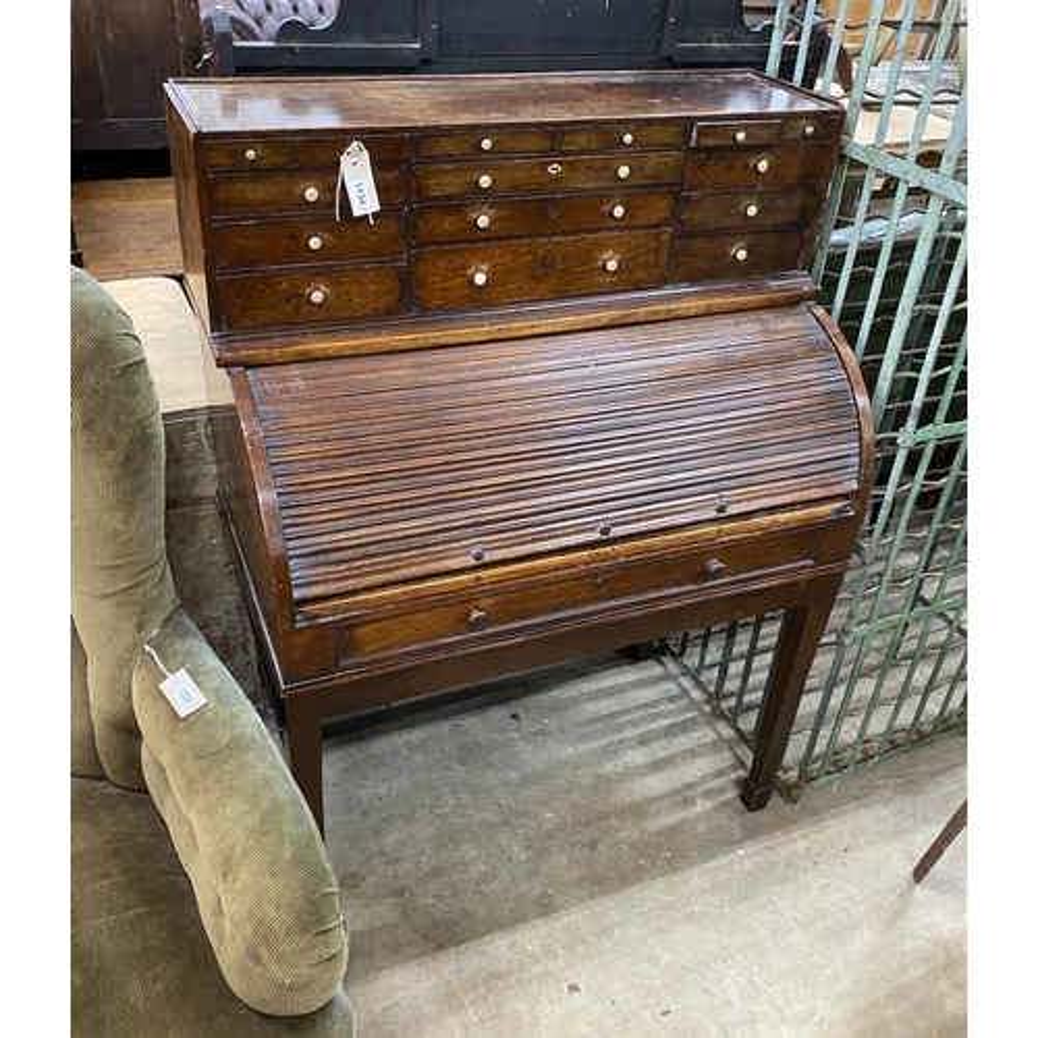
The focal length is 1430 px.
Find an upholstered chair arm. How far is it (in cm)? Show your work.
Position in the image: (241, 833)
Endpoints: (162, 625), (345, 1032)
Size in the image = √((345 - 162)² + (1032 - 625)²) = 446 px
Actual size ≈ 53.0 cm
Depth = focal length × actual size / size in the image = 1430 × 53.0 / 446 = 169.9 cm
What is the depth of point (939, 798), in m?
2.641
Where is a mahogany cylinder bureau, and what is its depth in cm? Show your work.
Position in the image: (515, 376)
Endpoints: (185, 246), (864, 507)
Size in the image = √((864 - 185)² + (507 - 246)²) = 727 px
Actual size ≈ 103.0 cm
Depth = focal length × actual size / size in the image = 1430 × 103.0 / 727 = 202.6 cm
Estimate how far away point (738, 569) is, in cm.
215.1
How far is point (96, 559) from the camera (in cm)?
182.2
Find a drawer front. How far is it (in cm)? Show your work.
Position in the image: (580, 594)
Endpoints: (339, 644), (816, 544)
Size in the image = √((816 - 339)² + (644 - 544)²) = 487 px
Actual size ≈ 69.9 cm
Depth = focal length × actual size / size in the image = 1430 × 69.9 / 487 = 205.3 cm
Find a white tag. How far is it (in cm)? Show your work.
Position in the image: (358, 181)
Endpoints: (353, 142), (362, 214)
Size in the image = √((362 - 353)² + (214 - 142)²) = 73 px
Actual size ≈ 9.7 cm
Depth = focal length × actual size / size in the image = 1430 × 9.7 / 73 = 190.0 cm
